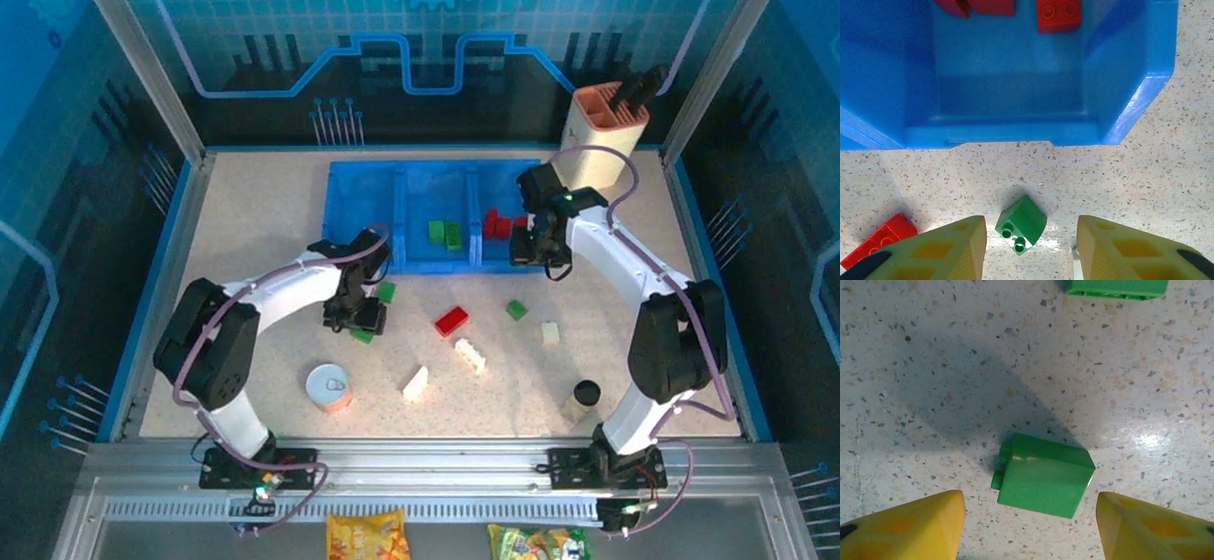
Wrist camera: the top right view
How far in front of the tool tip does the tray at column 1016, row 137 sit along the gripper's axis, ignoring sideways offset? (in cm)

6.7 cm

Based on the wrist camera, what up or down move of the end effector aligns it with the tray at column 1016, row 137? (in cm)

up: 0.9 cm

